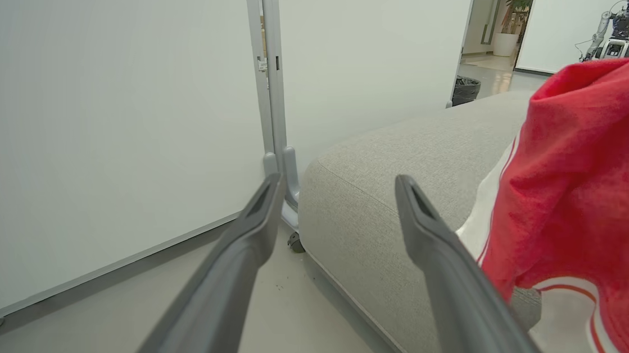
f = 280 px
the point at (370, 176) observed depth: 47.5 centimeters
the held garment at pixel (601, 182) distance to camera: 13.1 centimeters
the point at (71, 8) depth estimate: 45.0 centimeters
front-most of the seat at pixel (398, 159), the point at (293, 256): The seat at pixel (398, 159)
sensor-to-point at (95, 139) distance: 54.8 centimeters
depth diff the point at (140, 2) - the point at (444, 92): -75.0 centimeters
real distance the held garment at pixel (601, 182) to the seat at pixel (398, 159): 36.8 centimeters
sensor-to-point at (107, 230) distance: 62.8 centimeters
